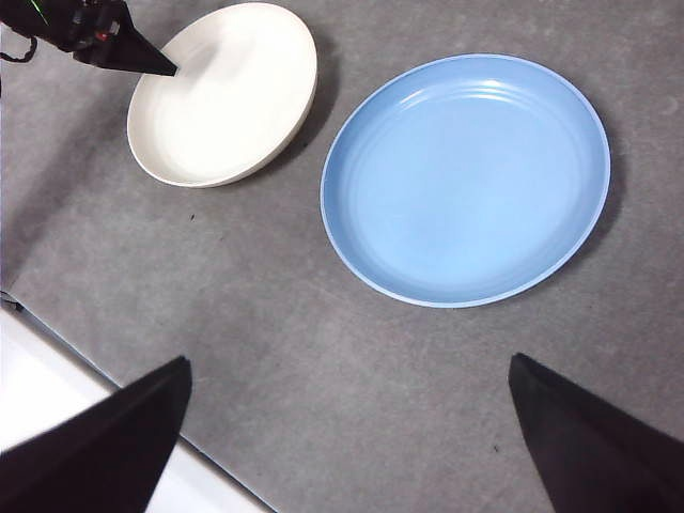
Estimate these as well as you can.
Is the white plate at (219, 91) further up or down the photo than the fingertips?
Up.

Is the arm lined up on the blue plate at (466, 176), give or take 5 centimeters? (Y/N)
N.

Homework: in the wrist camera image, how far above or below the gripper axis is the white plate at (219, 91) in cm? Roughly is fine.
Up by 5 centimeters.

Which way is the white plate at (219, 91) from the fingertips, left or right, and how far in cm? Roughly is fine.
Left by 13 centimeters.

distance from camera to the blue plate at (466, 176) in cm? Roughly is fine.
36 centimeters.

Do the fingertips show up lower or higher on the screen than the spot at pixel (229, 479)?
Higher.

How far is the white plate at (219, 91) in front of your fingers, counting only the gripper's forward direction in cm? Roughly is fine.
39 centimeters.

